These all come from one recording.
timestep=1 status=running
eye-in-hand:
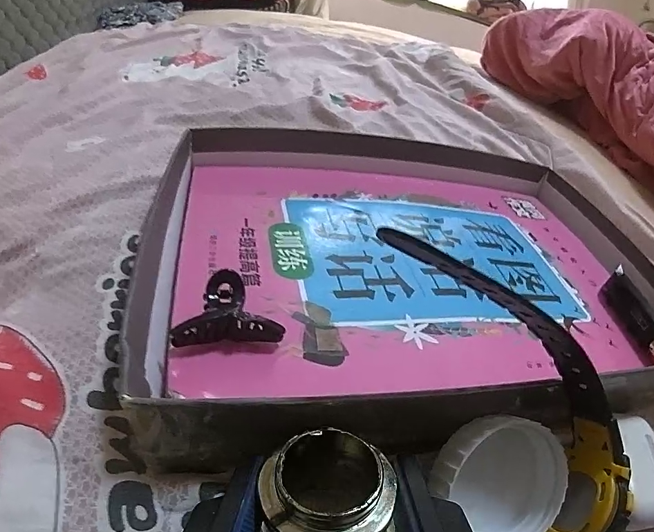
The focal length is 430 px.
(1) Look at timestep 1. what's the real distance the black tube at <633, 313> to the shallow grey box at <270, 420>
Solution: 9.0 in
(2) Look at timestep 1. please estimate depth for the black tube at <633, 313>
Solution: 8.4 in
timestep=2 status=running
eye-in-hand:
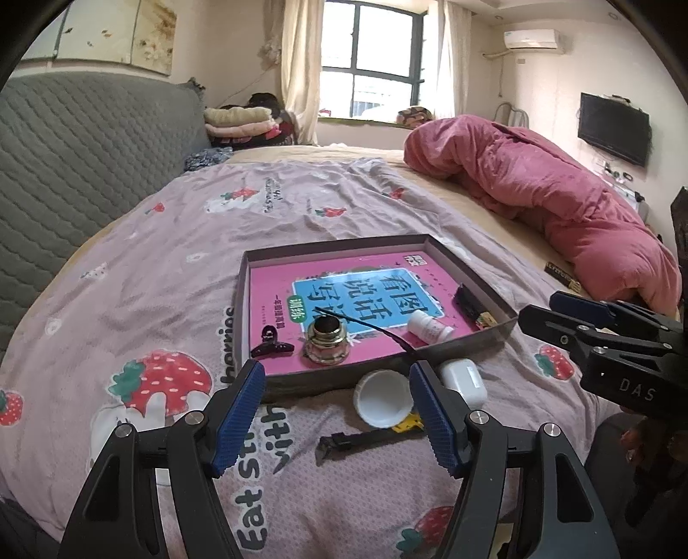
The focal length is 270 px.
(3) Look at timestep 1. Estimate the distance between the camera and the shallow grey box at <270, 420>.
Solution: 4.5 in
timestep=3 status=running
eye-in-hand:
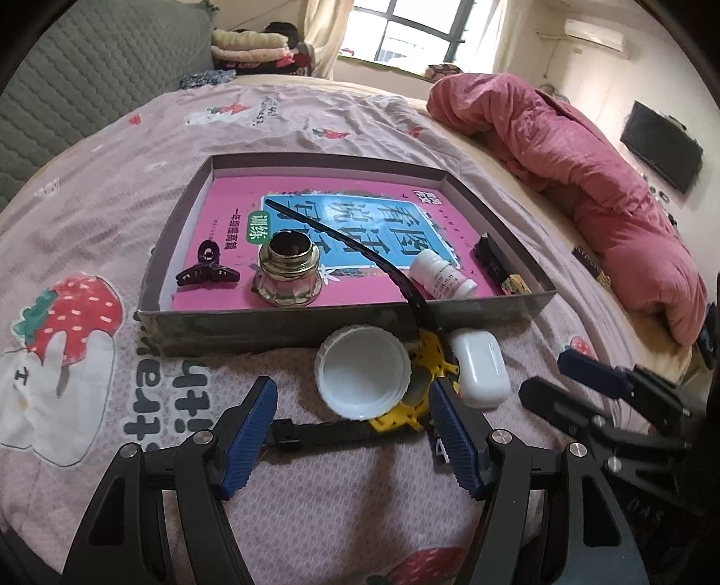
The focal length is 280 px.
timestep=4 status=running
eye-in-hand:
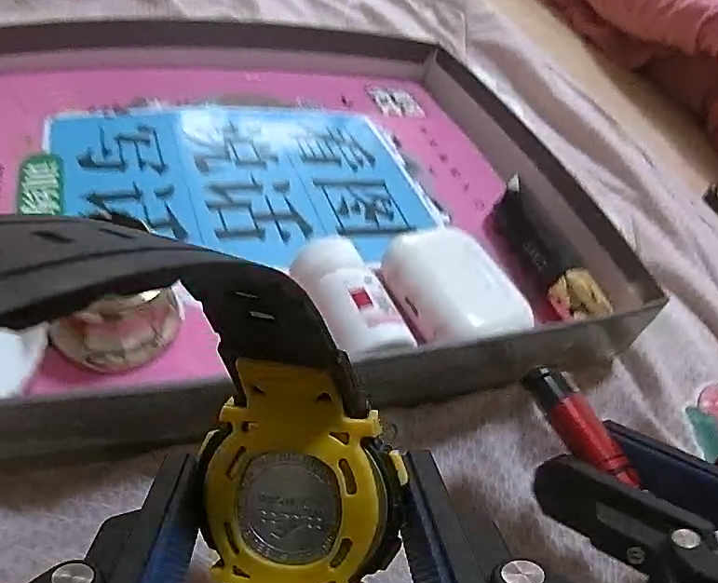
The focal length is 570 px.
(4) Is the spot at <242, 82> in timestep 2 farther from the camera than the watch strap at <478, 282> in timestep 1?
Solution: yes
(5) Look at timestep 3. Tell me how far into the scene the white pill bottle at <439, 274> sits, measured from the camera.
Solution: 7.2 in
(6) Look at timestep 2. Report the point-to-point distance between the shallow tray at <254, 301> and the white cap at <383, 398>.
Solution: 7.7 in
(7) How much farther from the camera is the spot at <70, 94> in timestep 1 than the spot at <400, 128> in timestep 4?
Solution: 4.0 in
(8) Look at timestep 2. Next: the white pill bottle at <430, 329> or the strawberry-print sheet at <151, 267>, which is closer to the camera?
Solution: the white pill bottle
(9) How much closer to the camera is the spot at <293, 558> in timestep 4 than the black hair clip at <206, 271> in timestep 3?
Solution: 2.3 in
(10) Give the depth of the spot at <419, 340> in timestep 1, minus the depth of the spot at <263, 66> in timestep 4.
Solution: -5.3 in
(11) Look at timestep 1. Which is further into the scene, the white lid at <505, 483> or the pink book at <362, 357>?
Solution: the pink book
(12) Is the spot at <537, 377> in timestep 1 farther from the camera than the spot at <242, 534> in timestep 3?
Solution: yes
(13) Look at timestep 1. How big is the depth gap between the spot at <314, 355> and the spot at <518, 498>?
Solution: 1.7 in
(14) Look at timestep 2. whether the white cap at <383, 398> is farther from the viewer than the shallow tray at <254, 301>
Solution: no
